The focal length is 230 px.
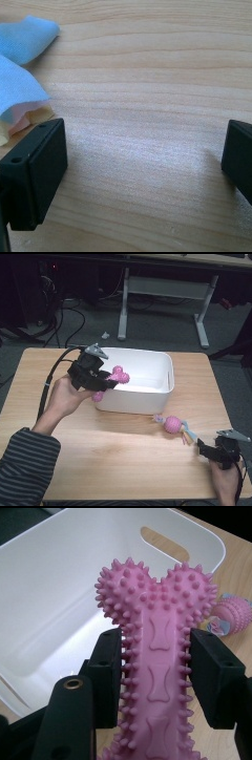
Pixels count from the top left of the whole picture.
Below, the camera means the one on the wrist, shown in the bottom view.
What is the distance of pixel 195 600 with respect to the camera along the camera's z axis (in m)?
0.088

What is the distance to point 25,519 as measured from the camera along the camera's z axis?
1.513m

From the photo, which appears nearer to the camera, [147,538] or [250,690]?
[250,690]

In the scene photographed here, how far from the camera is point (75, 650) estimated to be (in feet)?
1.103

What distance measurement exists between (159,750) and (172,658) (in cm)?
3.2

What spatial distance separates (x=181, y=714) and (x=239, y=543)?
0.482m

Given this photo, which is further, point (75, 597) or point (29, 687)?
point (75, 597)

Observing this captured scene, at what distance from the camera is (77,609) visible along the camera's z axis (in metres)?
0.365

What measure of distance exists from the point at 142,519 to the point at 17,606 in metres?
0.196

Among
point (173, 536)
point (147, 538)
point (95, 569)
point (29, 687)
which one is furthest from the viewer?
point (147, 538)

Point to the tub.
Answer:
(42, 576)

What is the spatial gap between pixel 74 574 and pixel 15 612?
0.097 metres

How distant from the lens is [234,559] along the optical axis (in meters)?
0.431

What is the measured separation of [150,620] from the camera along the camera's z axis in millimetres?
87

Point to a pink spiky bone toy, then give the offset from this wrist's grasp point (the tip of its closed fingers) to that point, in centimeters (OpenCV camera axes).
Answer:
(154, 660), offset (-0.3, 0.2, -2.9)

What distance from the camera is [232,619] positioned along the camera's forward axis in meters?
0.312

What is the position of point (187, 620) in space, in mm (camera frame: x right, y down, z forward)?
(25, -5, 90)

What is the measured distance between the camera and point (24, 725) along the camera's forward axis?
6.4cm

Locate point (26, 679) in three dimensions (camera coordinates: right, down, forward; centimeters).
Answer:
(-13.4, 6.2, 31.1)
